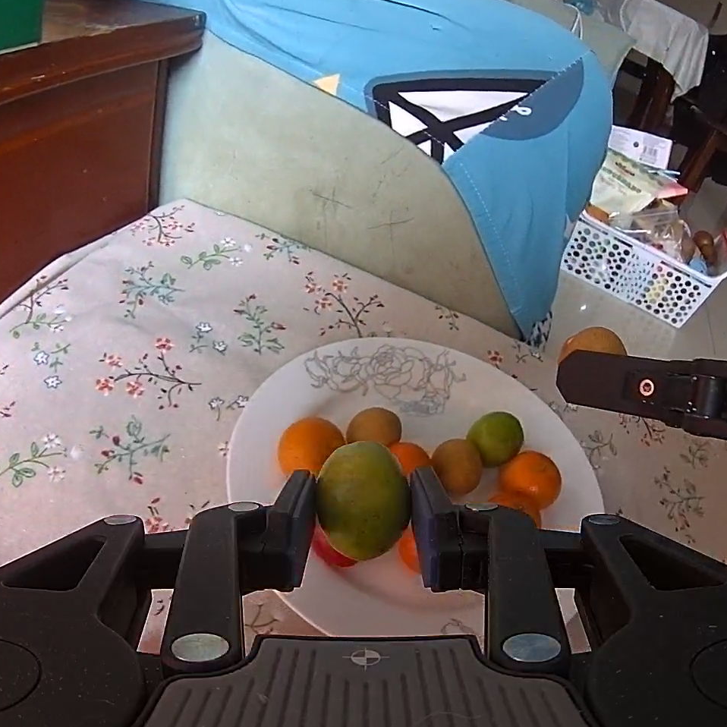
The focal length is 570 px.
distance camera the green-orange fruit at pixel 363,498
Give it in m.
0.139 meters
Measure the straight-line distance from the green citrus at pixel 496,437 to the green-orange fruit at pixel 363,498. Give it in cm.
17.1 centimeters
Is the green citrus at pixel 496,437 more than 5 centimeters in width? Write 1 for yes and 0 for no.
0
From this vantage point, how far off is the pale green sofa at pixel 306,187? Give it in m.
0.405 meters
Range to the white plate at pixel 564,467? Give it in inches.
12.3 inches
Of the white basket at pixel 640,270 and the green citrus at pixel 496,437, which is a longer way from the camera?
the white basket
